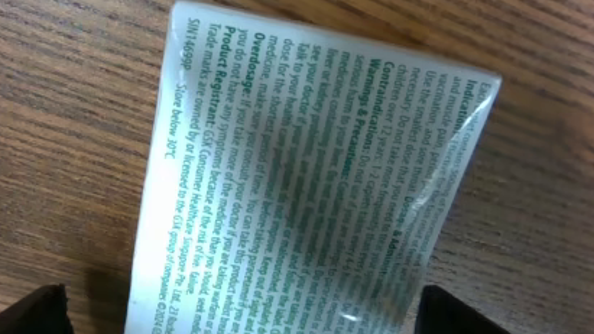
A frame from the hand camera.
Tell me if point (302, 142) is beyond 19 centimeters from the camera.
No.
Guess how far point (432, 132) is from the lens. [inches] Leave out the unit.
4
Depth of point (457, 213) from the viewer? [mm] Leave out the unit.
117
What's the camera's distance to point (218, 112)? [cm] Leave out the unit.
9
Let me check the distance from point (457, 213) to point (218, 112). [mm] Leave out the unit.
63
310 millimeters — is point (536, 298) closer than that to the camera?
Yes.
